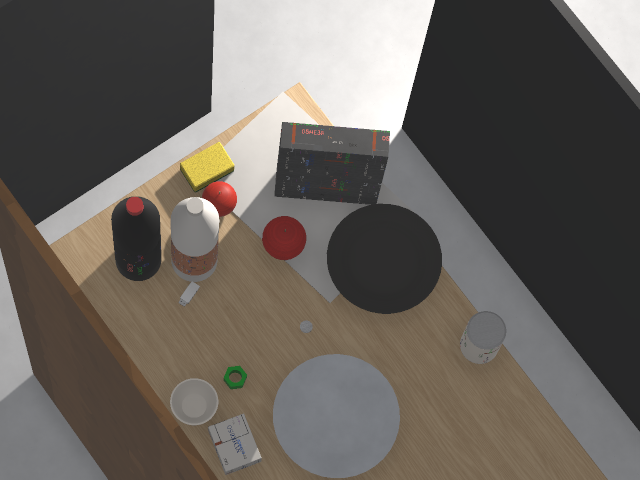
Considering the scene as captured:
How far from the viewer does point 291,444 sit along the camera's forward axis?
3905mm

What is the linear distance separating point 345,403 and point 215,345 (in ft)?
0.881

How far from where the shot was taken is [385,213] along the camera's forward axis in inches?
159.72

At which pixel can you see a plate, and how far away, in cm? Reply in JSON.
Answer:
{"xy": [336, 416], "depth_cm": 393.9}

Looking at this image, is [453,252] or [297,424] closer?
[297,424]

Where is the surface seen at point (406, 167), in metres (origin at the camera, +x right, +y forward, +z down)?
(0.203, 4.948, -0.170)

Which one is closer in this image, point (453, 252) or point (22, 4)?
point (22, 4)

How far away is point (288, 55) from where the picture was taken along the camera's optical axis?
16.475 feet

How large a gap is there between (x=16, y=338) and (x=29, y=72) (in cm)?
88.1

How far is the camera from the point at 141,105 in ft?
15.187

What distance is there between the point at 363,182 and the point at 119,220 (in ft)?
1.600

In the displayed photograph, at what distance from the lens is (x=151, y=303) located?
399.2 centimetres

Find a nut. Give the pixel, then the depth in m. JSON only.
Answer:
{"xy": [230, 382], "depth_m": 3.931}

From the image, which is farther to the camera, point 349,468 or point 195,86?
point 195,86

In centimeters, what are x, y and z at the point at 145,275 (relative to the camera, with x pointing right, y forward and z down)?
(-33.0, 397.9, 6.7)

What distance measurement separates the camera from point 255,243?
4043 mm

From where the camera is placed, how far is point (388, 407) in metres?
3.939

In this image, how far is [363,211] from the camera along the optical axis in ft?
13.288

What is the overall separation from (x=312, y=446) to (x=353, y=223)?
44.3 cm
